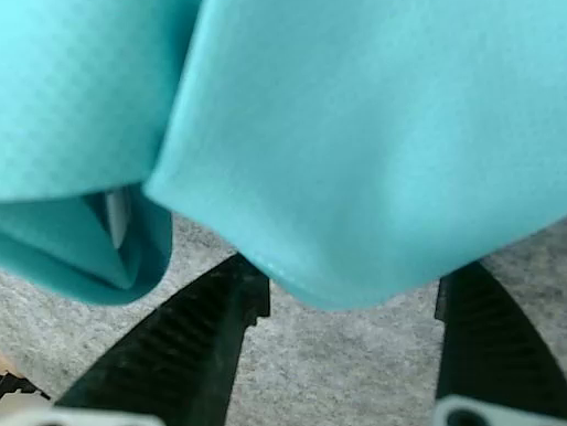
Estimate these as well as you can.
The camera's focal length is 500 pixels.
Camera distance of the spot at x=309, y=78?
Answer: Approximately 7.5 centimetres.
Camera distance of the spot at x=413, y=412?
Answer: Approximately 16.2 centimetres.
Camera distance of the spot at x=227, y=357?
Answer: Approximately 9.9 centimetres.
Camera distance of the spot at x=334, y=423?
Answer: Approximately 17.9 centimetres.
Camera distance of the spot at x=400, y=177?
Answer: Approximately 8.6 centimetres.
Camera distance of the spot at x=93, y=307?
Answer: Approximately 18.5 centimetres.
